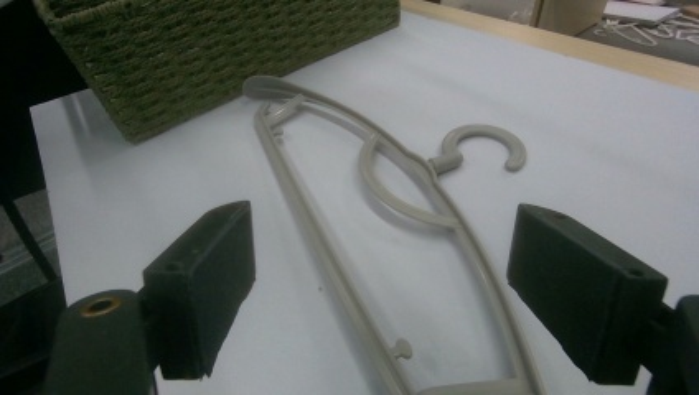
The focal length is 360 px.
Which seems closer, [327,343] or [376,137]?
[327,343]

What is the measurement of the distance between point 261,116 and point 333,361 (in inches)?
10.26

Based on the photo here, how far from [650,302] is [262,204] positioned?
0.25m

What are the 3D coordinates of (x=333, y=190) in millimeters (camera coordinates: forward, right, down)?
(283, -12, -6)

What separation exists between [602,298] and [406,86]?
0.34m

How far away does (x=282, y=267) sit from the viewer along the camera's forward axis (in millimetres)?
238

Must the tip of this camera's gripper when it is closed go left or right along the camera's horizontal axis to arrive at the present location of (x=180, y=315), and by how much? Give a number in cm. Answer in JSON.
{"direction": "left", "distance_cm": 4.0}

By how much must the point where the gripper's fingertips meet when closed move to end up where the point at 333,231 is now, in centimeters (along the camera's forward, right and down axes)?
(14.3, -2.0, 1.7)

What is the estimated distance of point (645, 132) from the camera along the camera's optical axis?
28.6 centimetres

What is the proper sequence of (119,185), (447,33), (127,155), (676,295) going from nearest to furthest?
(676,295), (119,185), (127,155), (447,33)

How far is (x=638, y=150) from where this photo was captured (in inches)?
10.74

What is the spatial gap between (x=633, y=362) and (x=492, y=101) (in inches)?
12.25

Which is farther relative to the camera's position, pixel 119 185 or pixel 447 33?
pixel 447 33

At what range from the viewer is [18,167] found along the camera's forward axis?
1.27 m

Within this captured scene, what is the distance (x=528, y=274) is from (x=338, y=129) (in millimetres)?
269

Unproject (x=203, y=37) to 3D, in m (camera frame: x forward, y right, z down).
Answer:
(0.354, -0.144, -0.160)

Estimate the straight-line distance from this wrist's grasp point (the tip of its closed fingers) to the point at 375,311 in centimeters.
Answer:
11.4

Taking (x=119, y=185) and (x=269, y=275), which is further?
(x=119, y=185)

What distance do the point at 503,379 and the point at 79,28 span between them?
15.56 inches

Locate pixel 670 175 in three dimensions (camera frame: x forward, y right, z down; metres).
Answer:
(0.252, 0.228, -0.016)

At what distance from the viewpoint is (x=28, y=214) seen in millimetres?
1321

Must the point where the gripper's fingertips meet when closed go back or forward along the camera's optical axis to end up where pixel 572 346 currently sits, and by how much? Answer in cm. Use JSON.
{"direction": "back", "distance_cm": 3.5}

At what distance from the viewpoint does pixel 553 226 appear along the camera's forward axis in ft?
0.27

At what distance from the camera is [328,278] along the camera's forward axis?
0.747ft

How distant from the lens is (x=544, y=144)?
0.956ft

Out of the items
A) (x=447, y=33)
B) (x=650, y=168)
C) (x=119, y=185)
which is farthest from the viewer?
(x=447, y=33)

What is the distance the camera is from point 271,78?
38.2 centimetres
